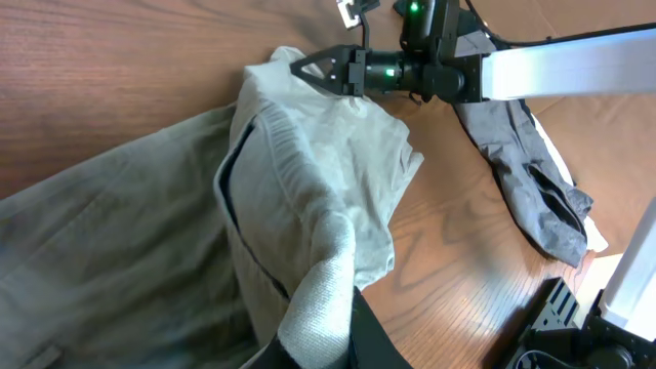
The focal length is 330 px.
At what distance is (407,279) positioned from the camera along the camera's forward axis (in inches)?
17.45

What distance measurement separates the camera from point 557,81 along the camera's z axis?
0.348 metres

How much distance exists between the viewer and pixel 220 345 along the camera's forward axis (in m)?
0.284

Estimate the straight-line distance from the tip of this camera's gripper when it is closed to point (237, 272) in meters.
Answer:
0.225

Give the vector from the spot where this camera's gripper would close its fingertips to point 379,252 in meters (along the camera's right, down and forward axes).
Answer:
(0.059, 0.046, 0.298)

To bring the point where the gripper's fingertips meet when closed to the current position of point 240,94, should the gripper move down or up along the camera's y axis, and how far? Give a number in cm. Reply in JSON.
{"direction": "up", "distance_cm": 13.9}

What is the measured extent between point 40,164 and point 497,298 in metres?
0.600

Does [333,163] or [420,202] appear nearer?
[333,163]

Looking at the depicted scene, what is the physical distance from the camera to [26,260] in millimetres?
242

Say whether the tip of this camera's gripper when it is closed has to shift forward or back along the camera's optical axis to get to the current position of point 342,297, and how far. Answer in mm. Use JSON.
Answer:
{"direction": "back", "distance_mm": 18}

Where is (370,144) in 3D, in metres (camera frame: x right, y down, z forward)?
(0.056, -0.057, 0.462)

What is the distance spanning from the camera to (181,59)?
0.405 m

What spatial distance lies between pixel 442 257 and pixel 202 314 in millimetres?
349

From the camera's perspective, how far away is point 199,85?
40.2cm

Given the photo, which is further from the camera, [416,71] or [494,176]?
[494,176]

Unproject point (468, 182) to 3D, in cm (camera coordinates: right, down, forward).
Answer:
(25.9, -0.4, 62.2)

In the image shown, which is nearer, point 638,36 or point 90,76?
point 638,36

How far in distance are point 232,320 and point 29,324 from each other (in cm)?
14.0

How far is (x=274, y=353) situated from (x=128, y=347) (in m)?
0.263

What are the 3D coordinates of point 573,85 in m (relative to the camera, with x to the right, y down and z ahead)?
(0.251, -0.102, 0.340)

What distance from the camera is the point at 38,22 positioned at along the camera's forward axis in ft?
1.093

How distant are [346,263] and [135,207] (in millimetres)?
272

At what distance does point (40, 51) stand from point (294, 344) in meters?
0.412

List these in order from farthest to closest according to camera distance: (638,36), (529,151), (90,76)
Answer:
(529,151), (90,76), (638,36)

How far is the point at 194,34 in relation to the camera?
432 millimetres

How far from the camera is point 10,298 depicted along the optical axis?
230 millimetres

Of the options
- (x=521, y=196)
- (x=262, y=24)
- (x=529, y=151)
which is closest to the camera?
(x=262, y=24)
